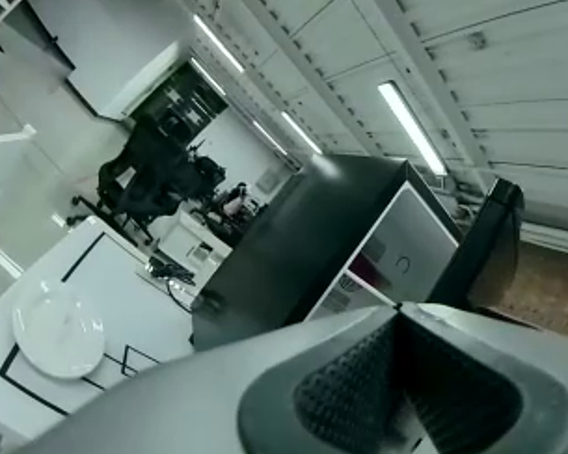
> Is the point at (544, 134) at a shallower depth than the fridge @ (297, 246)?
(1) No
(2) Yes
(1) No
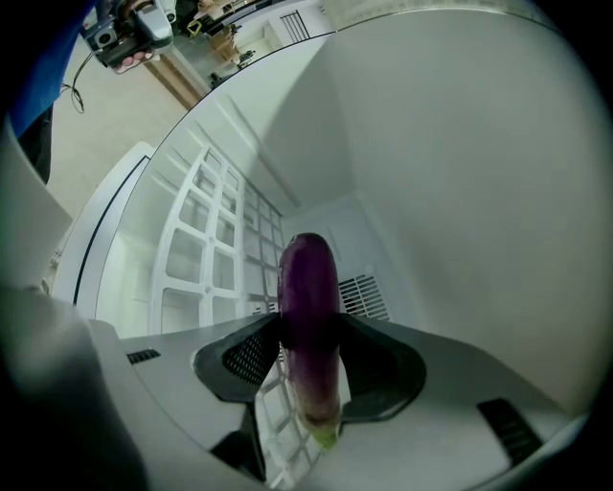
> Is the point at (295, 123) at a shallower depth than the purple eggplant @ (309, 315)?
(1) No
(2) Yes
(1) No
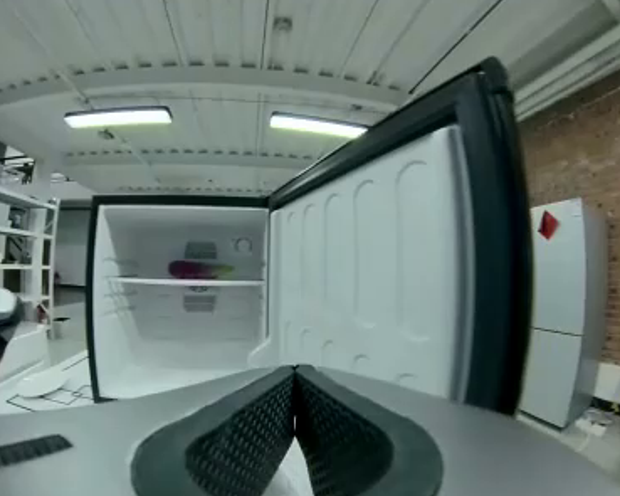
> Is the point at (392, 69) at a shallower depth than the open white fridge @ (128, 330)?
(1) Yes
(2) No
(2) No
